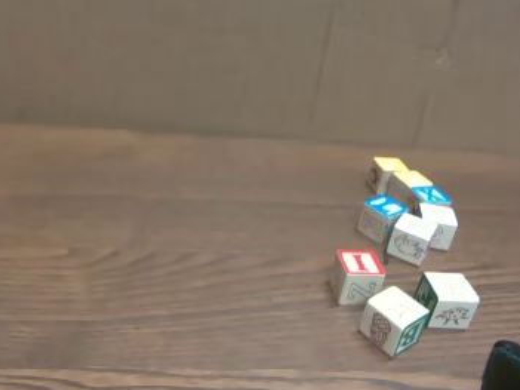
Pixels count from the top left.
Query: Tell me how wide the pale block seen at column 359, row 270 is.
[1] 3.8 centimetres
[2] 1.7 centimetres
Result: [1] 3.8 centimetres
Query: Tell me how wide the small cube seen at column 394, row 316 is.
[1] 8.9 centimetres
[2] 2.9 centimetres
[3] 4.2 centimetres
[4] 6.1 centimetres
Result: [3] 4.2 centimetres
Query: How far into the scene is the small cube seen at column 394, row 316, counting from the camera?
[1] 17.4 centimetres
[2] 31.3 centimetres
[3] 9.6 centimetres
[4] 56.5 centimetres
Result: [2] 31.3 centimetres
